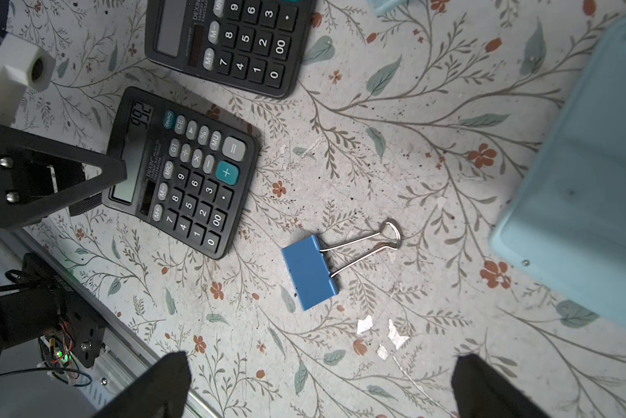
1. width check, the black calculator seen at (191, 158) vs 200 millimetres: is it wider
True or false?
false
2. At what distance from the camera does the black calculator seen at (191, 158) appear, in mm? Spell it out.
two hundred eighty-one millimetres
